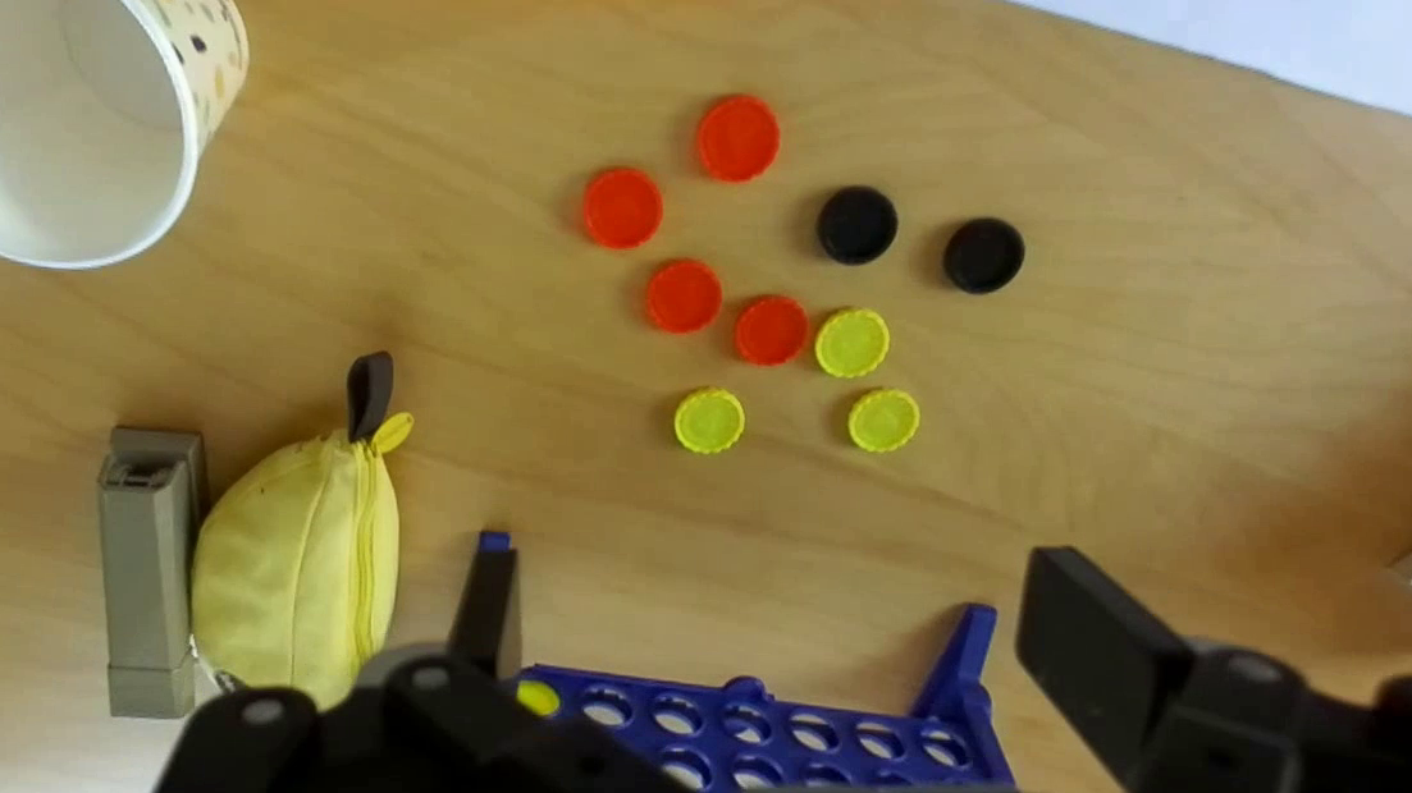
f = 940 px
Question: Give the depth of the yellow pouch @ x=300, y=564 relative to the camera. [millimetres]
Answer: I'd say 416 millimetres.

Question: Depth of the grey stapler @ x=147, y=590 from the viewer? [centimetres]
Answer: It's roughly 42.0 centimetres from the lens.

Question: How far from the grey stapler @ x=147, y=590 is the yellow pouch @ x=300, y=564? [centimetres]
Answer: Roughly 7.0 centimetres in a straight line.

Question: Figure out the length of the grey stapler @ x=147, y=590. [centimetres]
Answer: Around 13.5 centimetres long.

